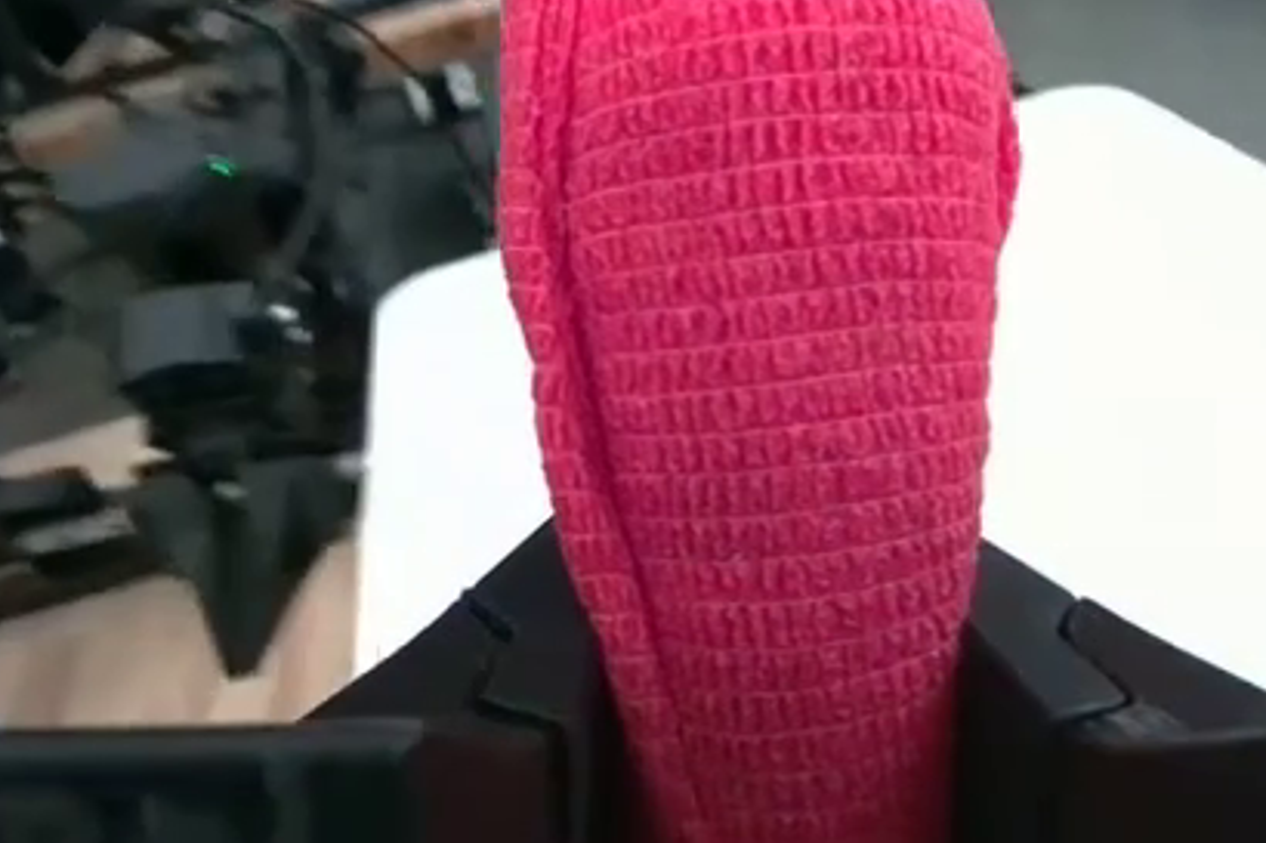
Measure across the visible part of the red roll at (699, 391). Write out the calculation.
Real size ≈ 3.2 cm
Edges: (531, 388), (988, 398)
Size in the image = √((988 - 531)² + (398 - 388)²) = 457 px
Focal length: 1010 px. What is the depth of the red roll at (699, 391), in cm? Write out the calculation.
Depth = focal length · real size / size in the image = 1010 · 3.2 / 457 = 7.1 cm
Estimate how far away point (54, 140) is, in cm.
141.4
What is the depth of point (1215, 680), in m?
0.062
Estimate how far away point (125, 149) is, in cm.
39.6
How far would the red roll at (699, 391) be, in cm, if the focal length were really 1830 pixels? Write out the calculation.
Depth = focal length · real size / size in the image = 1830 · 3.2 / 457 = 12.8 cm
